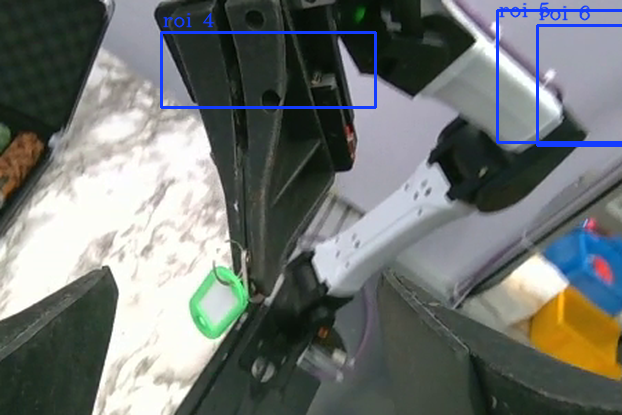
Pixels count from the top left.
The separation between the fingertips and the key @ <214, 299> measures 8.9 cm.
